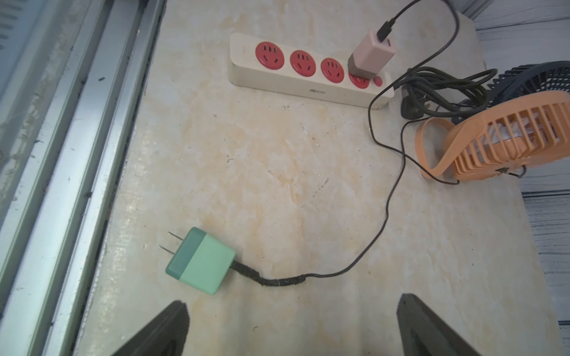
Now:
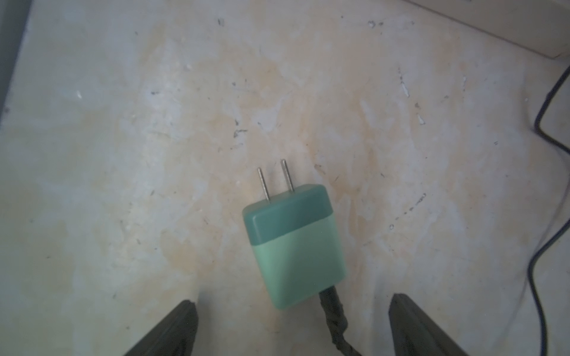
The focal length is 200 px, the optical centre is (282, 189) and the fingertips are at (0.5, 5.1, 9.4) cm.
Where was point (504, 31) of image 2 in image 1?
[346, 102]
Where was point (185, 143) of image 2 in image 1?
[205, 167]
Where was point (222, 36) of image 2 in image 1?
[217, 121]
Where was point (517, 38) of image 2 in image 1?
[354, 104]
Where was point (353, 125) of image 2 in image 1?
[283, 151]
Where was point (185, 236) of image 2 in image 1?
[209, 210]
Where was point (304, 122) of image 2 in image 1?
[259, 152]
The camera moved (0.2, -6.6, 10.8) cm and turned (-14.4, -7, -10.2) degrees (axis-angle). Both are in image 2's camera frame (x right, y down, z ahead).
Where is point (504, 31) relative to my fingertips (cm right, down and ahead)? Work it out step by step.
Same point in image 1: (346, 102)
Lens distortion: small
With the camera's turn undone = (346, 102) rotated by (14.4, 7, 10.2) degrees = (410, 45)
Shift in x = 410 - 504 = -94 px
Pixels from centre = 410 - 282 = 128 px
Depth = (focal length * move right - pixels from centre * move ahead) / shift = (200 * 0.2 - 128 * 10.8) / (-94) = (40 - 1382.4) / (-94) = -1342.4 / (-94) = 14.3 cm
Right of the camera: about 15.9 cm
Down from the camera: about -10.6 cm
Offset = (right, down, depth) - fingertips = (15.9, -10.6, 14.3) - (0.5, 5.1, 9.4) = (15.4, -15.7, 4.9) cm
Between the fingers? no
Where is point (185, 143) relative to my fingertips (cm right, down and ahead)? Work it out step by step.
Same point in image 1: (205, 167)
Lens distortion: small
With the camera's turn undone = (205, 167) rotated by (14.4, 7, 10.2) degrees = (237, 104)
Shift in x = 237 - 185 = 52 px
Pixels from centre = 237 - 282 = -45 px
Depth = (focal length * move right - pixels from centre * move ahead) / shift = (200 * 0.2 - (-45) * 10.8) / 52 = (40 - (-486)) / 52 = 526 / 52 = 10.1 cm
Right of the camera = (x - centre x) * depth / focal length = (185 - 282) * 10.1 / 200 = -4.9 cm
Down from the camera = (y - centre y) * depth / focal length = (143 - 189) * 10.1 / 200 = -2.3 cm
Offset = (right, down, depth) - fingertips = (-4.9, -2.3, 10.1) - (0.5, 5.1, 9.4) = (-5.4, -7.4, 0.7) cm
Between the fingers? no
